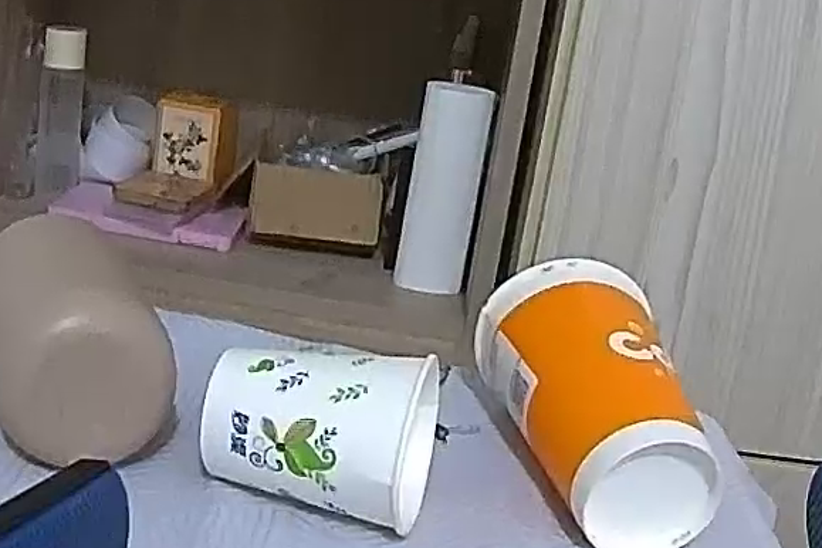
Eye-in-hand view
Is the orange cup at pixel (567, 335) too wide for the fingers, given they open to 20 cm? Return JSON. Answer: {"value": false}
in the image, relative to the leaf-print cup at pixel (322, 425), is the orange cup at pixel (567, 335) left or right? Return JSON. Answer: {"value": "right"}
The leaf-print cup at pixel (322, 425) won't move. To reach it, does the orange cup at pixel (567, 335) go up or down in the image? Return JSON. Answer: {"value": "down"}
